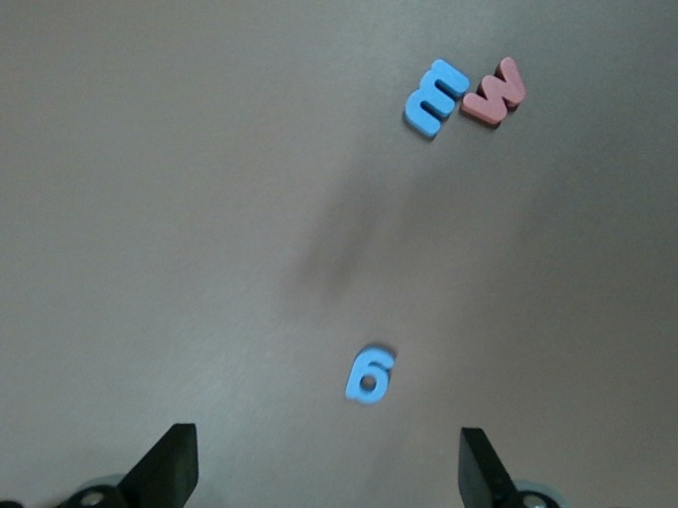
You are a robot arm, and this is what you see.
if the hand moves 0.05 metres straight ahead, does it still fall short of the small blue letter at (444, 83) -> Yep
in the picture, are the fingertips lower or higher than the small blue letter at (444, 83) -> Lower
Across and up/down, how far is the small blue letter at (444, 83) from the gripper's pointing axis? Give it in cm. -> Right by 5.9 centimetres, up by 16.5 centimetres
